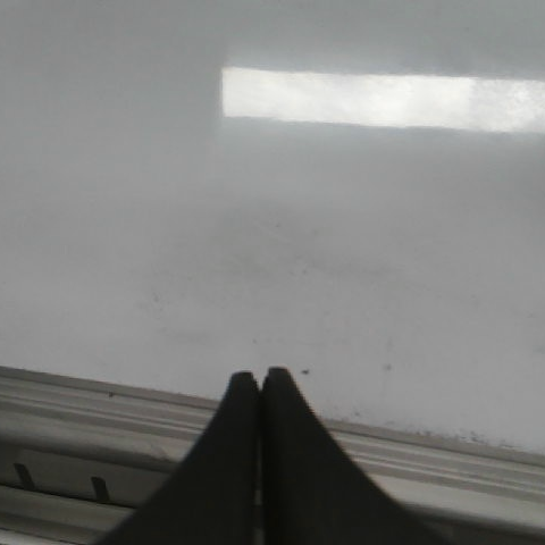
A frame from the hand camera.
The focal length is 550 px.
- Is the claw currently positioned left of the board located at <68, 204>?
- no
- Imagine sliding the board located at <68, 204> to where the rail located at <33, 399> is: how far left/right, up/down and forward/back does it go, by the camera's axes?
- left 0.004 m, then down 0.060 m, then back 0.019 m
